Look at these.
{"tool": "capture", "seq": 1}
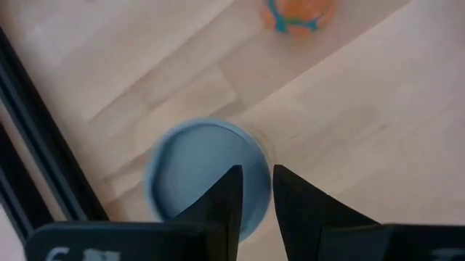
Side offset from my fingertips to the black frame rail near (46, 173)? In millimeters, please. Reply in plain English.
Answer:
Best guess: 176 mm left.
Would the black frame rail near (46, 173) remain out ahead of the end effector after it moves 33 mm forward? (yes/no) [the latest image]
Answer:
yes
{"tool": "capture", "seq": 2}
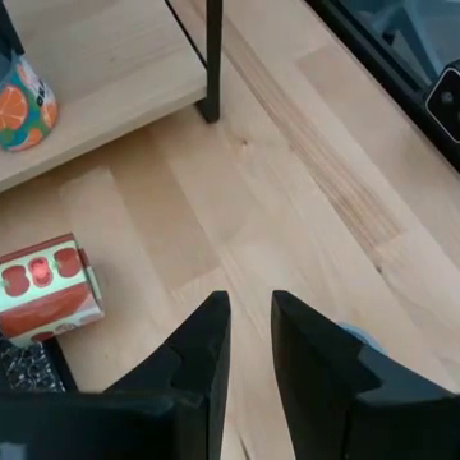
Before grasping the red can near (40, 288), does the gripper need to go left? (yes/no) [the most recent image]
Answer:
yes
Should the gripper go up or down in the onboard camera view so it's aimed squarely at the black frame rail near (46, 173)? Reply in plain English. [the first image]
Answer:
Shift down, then it points at the black frame rail near (46, 173).
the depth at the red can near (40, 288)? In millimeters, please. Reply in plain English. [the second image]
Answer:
Looks like 252 mm.
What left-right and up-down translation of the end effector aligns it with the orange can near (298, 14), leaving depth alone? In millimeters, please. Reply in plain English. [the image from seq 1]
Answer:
Shift 39 mm right and 81 mm up.
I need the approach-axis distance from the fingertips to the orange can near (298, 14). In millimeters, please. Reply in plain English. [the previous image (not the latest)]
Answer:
Roughly 108 mm ahead of the tips.
